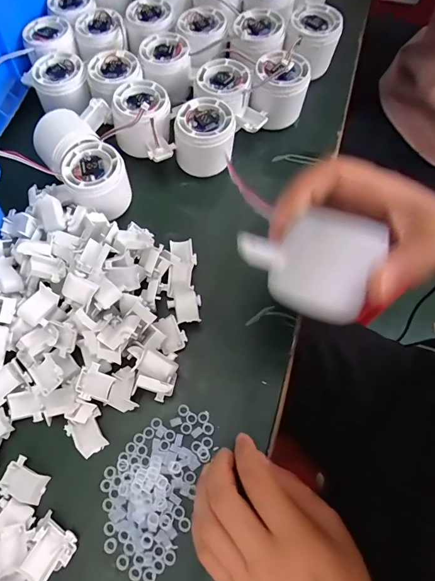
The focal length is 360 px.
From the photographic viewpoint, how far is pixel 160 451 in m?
0.26

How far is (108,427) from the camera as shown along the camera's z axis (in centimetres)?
27.2

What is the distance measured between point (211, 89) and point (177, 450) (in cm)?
34.3

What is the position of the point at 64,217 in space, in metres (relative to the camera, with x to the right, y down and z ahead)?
(-0.144, -0.066, 0.322)

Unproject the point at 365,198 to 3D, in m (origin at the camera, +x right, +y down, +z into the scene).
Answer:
(0.086, -0.054, 0.244)

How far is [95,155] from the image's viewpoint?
33.3cm

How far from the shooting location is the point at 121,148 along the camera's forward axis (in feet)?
1.29

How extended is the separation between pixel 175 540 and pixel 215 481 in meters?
0.06

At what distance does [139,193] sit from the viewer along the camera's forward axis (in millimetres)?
366

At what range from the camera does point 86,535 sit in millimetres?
235

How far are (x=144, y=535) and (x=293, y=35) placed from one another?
1.639ft

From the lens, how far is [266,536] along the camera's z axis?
20.9 centimetres

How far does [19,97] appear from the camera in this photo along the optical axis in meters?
0.40

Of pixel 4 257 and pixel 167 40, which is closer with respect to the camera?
pixel 4 257

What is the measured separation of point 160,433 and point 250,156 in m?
0.30

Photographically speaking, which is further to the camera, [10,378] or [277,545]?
[10,378]

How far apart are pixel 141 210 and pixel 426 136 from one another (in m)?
0.56

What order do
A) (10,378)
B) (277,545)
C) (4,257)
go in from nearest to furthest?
1. (277,545)
2. (10,378)
3. (4,257)

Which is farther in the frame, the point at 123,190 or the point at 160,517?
the point at 123,190

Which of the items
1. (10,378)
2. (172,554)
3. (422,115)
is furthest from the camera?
(422,115)

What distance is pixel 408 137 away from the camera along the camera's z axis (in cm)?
71.6

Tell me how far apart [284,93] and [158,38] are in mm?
156

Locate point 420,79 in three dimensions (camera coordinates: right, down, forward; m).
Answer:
(0.323, -0.343, 0.687)
